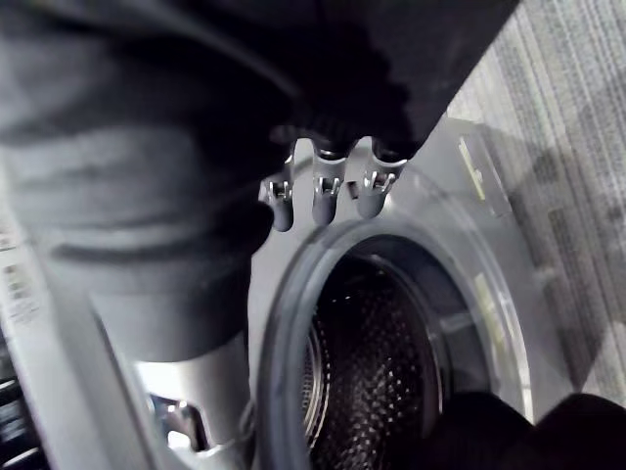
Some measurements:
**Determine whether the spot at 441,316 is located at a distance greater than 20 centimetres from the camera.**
Yes.

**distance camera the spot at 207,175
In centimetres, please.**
About 4.8 centimetres.

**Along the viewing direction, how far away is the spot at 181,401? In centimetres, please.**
About 6.1 centimetres.

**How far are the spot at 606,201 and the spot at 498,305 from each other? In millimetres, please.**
About 262 millimetres.

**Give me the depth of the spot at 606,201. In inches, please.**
About 18.2 inches.

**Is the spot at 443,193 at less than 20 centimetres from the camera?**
No.

